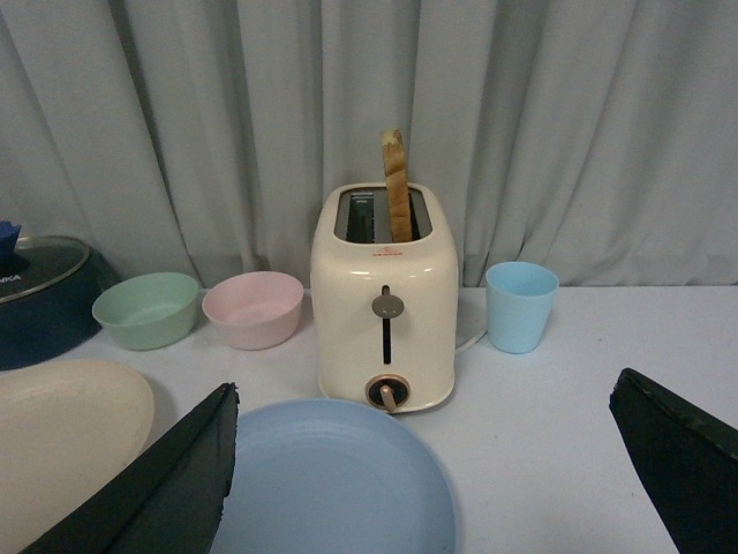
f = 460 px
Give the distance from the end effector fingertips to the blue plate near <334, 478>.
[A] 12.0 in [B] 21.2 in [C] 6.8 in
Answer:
[A] 12.0 in
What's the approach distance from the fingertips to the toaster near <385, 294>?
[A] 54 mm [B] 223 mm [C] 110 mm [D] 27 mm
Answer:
[B] 223 mm
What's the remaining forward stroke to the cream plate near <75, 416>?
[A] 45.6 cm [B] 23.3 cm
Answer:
[B] 23.3 cm
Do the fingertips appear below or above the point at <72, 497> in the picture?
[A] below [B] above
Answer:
[B] above
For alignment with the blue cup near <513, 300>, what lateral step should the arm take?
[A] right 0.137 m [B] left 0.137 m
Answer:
[A] right 0.137 m
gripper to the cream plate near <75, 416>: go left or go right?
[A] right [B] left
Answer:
[B] left
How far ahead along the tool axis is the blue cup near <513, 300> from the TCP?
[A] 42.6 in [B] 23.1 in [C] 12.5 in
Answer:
[C] 12.5 in
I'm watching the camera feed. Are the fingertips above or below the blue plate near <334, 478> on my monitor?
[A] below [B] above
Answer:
[B] above
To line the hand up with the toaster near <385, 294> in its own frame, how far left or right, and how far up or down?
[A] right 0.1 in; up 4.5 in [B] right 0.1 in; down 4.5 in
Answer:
[B] right 0.1 in; down 4.5 in
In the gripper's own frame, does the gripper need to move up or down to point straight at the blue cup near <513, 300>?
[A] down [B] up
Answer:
[A] down
